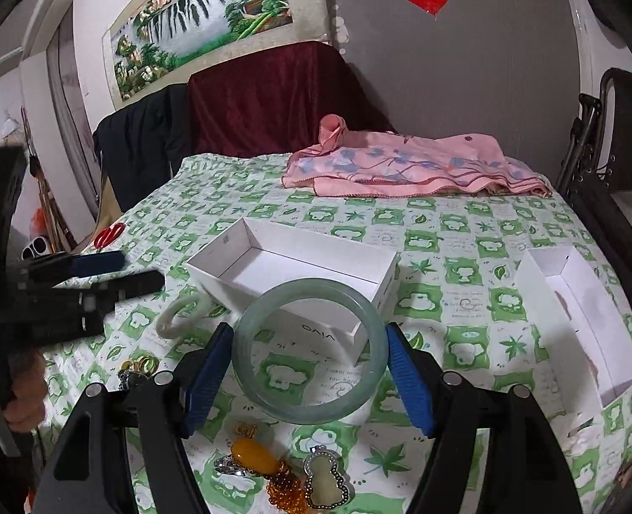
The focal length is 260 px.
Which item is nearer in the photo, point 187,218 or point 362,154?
point 187,218

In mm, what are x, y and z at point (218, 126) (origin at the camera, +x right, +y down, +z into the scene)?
(-276, -372, 632)

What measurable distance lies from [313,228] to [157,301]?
0.222m

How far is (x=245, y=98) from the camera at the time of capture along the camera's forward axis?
1.838ft

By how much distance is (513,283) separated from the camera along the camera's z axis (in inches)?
8.71

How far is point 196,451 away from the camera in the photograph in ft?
0.446

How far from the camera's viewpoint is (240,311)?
0.232m

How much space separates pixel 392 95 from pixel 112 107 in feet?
4.653

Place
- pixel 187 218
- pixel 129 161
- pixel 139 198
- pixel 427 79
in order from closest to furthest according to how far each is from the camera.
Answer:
1. pixel 187 218
2. pixel 427 79
3. pixel 129 161
4. pixel 139 198

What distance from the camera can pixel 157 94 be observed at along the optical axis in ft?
2.298

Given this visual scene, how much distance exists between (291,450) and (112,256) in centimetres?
21.3

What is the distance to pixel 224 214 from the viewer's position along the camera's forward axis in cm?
40.7

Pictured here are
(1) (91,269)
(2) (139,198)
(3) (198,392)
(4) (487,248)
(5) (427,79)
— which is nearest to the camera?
(3) (198,392)

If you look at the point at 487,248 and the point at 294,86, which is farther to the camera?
the point at 294,86

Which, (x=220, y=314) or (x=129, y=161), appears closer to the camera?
(x=220, y=314)

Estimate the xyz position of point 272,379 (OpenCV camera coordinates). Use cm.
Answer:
(-3.4, 9.6, 18.5)

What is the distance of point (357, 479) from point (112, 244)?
0.546m

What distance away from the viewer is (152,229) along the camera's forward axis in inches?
16.36

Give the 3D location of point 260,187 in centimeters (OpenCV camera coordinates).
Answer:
(-10.7, -13.4, 48.0)

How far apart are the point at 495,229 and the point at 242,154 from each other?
0.630 m

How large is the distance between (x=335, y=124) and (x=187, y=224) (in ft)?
1.267

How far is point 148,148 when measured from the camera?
0.782 m

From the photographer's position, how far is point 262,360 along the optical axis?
7.85 inches
